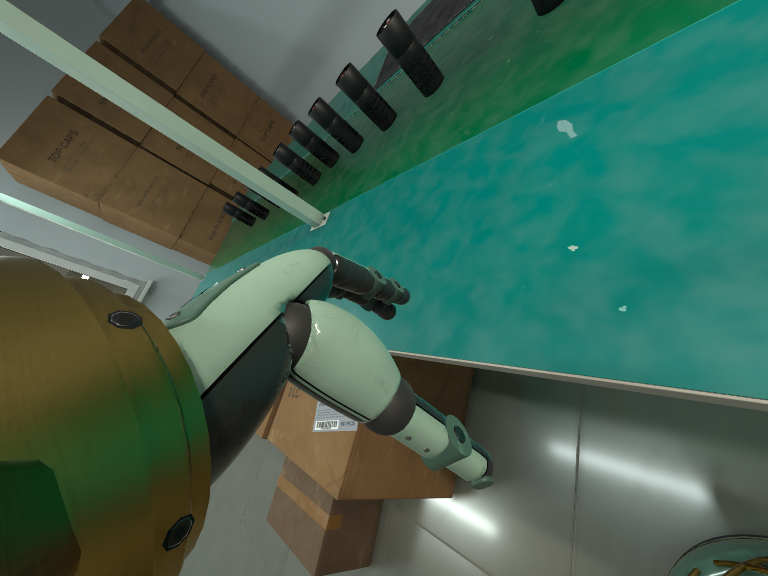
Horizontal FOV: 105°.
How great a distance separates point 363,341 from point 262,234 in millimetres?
1450

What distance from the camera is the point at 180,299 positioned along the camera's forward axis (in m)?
2.783

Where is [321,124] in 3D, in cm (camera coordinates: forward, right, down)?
(85.2, -18.2, -47.5)

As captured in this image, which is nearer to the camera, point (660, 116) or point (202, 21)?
point (660, 116)

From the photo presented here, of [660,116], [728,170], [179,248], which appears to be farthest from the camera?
[179,248]

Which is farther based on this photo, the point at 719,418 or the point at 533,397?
the point at 533,397

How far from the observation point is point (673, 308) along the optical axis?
0.743 ft

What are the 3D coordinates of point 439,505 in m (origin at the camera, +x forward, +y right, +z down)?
(1.029, 0.195, 0.763)

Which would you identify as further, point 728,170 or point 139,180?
point 139,180

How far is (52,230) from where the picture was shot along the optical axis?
2.274 m

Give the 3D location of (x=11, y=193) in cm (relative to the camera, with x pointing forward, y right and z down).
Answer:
(215.3, -273.5, -69.4)

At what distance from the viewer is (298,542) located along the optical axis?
1078mm

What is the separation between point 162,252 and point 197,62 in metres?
1.679

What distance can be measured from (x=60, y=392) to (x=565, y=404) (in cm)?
109.2

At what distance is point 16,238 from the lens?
2.208 metres

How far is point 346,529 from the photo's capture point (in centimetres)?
106.4

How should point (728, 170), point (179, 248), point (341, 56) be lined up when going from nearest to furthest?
point (728, 170) → point (341, 56) → point (179, 248)

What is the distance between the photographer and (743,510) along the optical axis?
59.6 cm

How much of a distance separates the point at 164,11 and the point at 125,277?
2.270m

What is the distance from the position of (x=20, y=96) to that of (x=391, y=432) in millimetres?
3779

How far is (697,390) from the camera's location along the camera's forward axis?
20.0cm

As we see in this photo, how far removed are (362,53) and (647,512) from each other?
3012mm

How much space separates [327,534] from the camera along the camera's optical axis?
3.326ft
